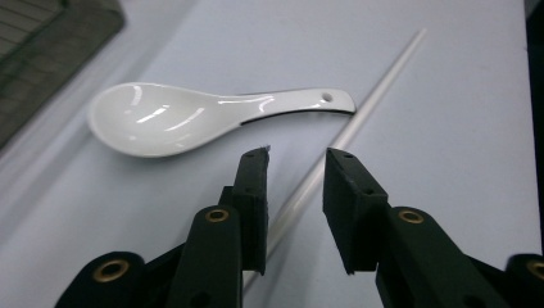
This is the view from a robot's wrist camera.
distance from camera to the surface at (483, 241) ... 141 mm
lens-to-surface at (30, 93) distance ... 138 mm
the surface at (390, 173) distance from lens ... 152 mm
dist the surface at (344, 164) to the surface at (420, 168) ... 90 mm
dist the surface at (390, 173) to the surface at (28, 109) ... 192 mm
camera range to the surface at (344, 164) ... 89 mm
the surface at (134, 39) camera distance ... 177 mm
